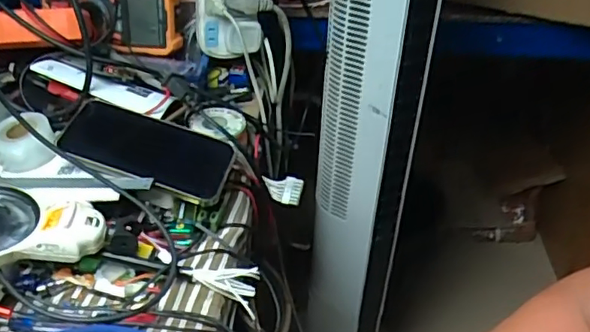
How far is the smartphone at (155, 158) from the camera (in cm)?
54.4
